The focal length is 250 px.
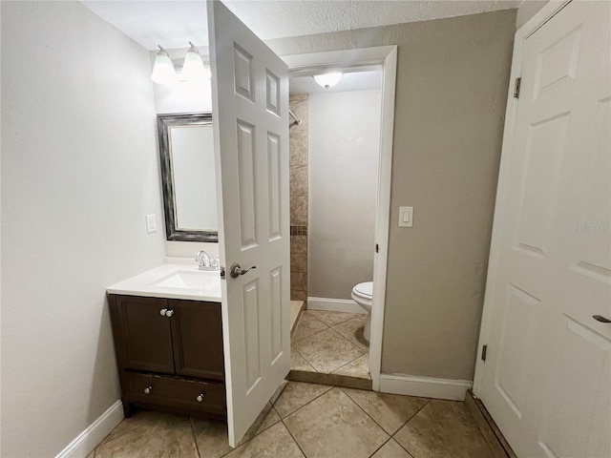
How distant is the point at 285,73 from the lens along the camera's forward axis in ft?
4.76

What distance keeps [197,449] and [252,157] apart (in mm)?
1542

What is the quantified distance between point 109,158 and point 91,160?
10 cm

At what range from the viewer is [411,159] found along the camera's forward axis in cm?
145

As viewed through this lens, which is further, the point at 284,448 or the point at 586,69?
the point at 284,448

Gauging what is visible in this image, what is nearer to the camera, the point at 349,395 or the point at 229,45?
the point at 229,45

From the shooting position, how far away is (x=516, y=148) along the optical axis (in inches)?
49.8

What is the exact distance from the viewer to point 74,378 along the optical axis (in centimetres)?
124

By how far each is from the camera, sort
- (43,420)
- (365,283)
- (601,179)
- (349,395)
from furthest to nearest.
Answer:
(365,283), (349,395), (43,420), (601,179)

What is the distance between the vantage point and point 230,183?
1066 mm

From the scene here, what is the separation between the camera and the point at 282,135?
1.46 metres

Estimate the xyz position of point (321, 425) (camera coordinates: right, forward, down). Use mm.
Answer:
(92, 1458, 1141)

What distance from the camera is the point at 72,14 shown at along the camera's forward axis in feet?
3.89

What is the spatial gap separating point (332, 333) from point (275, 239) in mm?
1299

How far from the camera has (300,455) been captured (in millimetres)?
1284

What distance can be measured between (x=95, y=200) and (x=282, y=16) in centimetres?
139

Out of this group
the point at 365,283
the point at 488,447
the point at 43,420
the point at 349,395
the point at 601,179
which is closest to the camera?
the point at 601,179

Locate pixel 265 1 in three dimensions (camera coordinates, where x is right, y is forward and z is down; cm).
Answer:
(-19, 123, -112)

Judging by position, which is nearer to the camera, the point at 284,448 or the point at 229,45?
the point at 229,45

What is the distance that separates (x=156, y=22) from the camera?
137cm

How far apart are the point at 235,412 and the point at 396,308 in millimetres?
1067

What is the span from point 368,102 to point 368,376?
91.9 inches

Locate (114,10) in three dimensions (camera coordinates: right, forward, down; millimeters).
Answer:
(-978, 1281, -1115)
